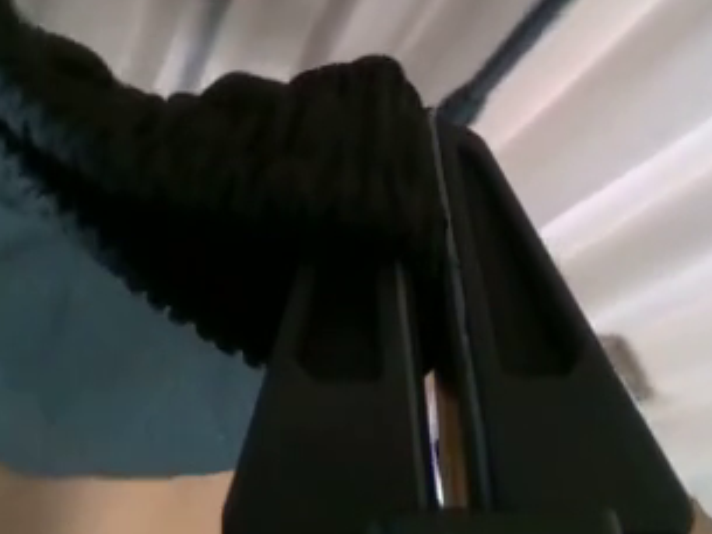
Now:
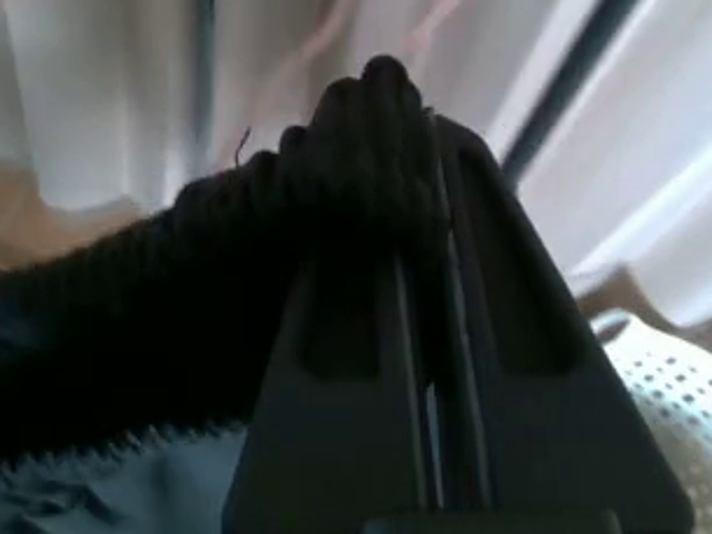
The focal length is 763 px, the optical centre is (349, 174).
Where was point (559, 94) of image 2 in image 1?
[550, 11]
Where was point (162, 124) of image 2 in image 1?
[178, 8]
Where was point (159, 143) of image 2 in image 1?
[171, 26]
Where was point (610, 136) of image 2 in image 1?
[580, 128]
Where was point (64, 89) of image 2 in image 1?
out of view
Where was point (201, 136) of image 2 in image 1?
[214, 25]
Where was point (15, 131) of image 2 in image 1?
out of view
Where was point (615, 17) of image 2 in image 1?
out of view
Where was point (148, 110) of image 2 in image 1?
out of view
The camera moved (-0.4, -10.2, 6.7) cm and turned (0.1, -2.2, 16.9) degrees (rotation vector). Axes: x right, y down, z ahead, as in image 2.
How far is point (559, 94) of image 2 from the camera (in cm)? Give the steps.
Same point in image 1: (550, 11)
Lens distortion: small
Without the rotation = (550, 11) rotated by (-0.1, 2.2, -16.9) degrees = (524, -45)
Parallax in y = -45 - 94 = -139 px
Pixels from centre = -45 - 174 = -219 px
Depth = (focal length × move down - pixels from centre × move ahead) / parallax = (763 × (-10.2) - (-219) × 6.7) / (-139) = (-7782.6 - (-1467.3)) / (-139) = -6315.3 / (-139) = 45.4 cm
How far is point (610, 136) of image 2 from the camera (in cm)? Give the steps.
Same point in image 1: (580, 128)
Lens distortion: small
Without the rotation = (580, 128) rotated by (-0.1, 2.2, -16.9) degrees = (588, 59)
Parallax in y = 59 - 136 = -77 px
Pixels from centre = 59 - 174 = -115 px
Depth = (focal length × move down - pixels from centre × move ahead) / parallax = (763 × (-10.2) - (-115) × 6.7) / (-77) = (-7782.6 - (-770.5)) / (-77) = -7012.1 / (-77) = 91.1 cm
